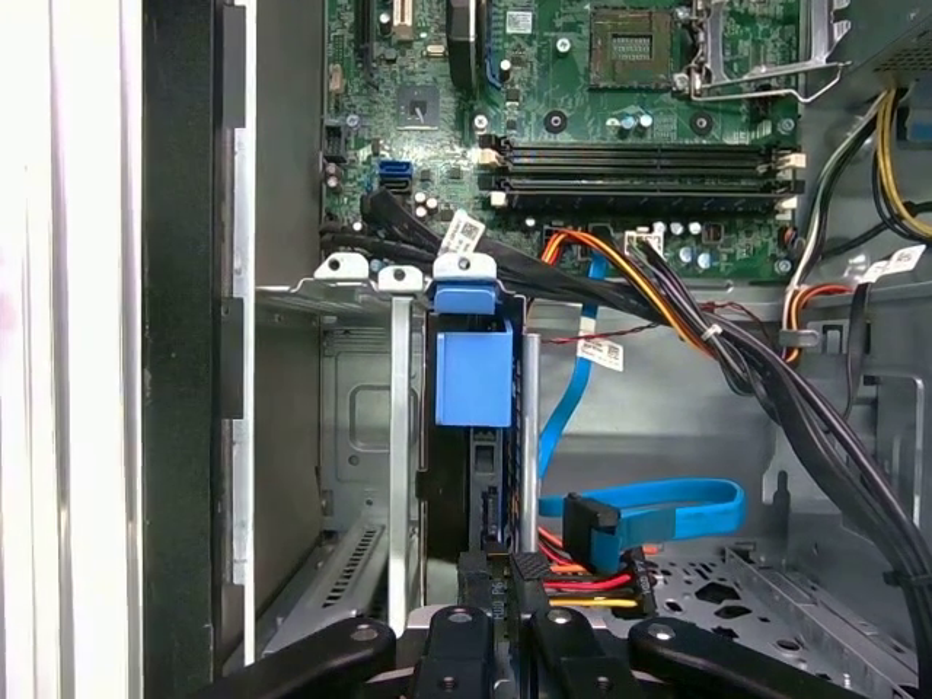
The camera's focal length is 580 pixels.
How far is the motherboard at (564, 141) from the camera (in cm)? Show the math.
True size ≈ 24.6 cm
Edges: (324, 141), (798, 141)
Apparent size = 798 − 324 = 474 px
Distance from the camera = focal length × true size / apparent size = 580 × 24.6 / 474 = 30.1 cm
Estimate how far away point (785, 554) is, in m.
0.31
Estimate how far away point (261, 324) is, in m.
0.22
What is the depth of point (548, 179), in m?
0.30
